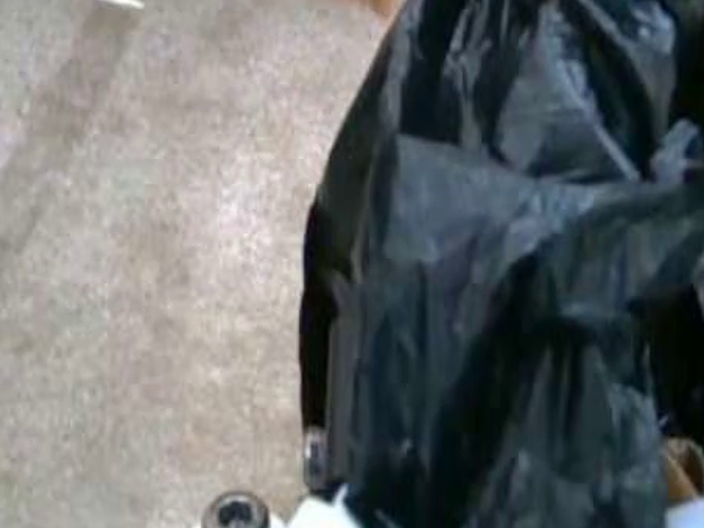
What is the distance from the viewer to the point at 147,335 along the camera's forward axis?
2.005 ft

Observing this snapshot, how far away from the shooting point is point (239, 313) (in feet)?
2.116

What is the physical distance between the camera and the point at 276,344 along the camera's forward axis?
638 mm

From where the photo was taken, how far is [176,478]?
55.2cm

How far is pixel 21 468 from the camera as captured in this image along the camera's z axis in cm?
52.8

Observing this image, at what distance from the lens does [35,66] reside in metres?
0.752

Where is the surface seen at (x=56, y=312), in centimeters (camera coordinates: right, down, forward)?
(-23.1, 2.9, 60.3)

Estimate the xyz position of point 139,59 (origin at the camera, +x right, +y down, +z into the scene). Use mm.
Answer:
(-216, -156, 791)

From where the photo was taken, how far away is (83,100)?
2.428 feet

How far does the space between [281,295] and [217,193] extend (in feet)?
0.342

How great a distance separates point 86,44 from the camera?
78.7 cm

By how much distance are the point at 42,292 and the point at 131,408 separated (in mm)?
109

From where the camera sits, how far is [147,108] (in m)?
0.755

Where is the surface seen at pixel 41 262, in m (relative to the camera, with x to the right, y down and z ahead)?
(-0.251, -0.001, 0.624)
